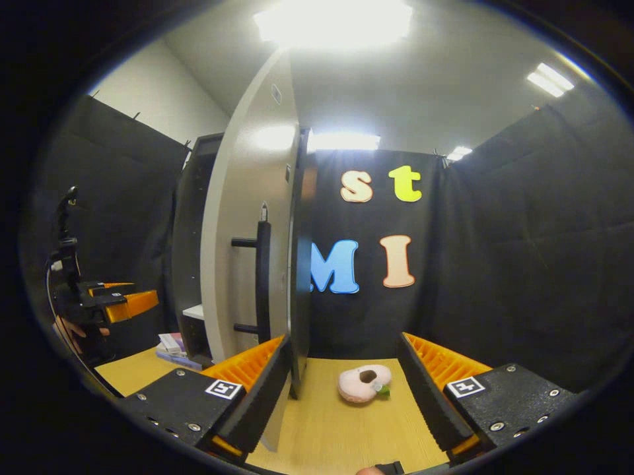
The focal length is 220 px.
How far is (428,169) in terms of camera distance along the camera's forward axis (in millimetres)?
1051

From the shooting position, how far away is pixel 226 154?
0.539ft

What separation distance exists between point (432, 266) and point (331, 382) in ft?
2.44

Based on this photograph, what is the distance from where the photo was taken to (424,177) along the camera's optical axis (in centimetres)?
103.8

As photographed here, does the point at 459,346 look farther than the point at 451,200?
No

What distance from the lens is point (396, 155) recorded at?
1.11 meters

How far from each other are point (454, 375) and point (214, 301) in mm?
172

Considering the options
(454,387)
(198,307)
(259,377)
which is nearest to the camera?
(454,387)

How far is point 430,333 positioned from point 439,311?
13.1 cm

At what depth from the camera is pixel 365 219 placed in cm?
101.2

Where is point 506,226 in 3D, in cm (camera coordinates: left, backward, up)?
(-69.1, -54.2, 5.3)

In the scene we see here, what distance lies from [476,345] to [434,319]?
27.8 cm

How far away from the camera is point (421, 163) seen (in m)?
1.07

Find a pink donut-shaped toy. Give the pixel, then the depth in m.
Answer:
(364, 384), 0.501 m

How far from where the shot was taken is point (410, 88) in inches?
56.42

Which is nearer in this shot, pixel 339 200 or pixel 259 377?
pixel 259 377

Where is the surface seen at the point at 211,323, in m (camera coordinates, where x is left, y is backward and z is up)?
(0.090, -0.146, -0.079)

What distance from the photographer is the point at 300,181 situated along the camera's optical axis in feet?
1.57

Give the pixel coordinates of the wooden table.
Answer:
(330, 435)

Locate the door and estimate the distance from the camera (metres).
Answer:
[244,218], 0.219 metres
